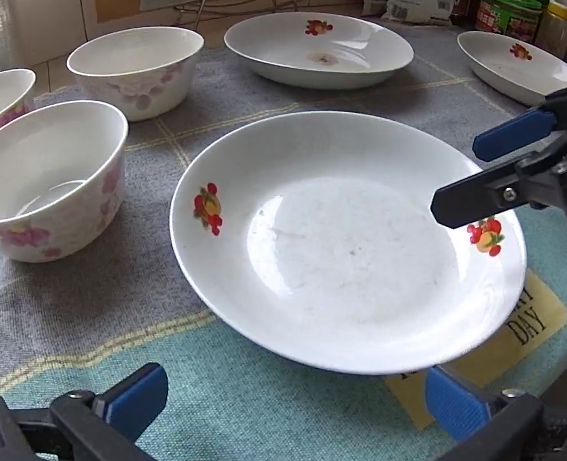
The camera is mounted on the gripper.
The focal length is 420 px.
Can you measure the table seen at column 17, row 341 to the point at column 259, row 250? [m] Answer: From the table seen at column 17, row 341 to the point at column 259, row 250 it is 0.131m.
Is it the case that the point at column 471, row 375 lies farther from the camera than the point at column 259, row 250? Yes or no? Answer: No
What's the distance from my viewpoint to the table seen at column 17, row 341? [m] Answer: The table seen at column 17, row 341 is at a depth of 0.170m.
Please report the distance between the lens and the point at column 74, row 228. [m] Answer: The camera depth at the point at column 74, row 228 is 0.190m.
Report the depth value at the point at column 416, row 250. [m] Answer: The distance between the lens and the point at column 416, row 250 is 0.220m.
Tell me how far into the scene the point at column 493, row 422 sits, measured from the camera. [m] Answer: The camera is separated from the point at column 493, row 422 by 0.073m.
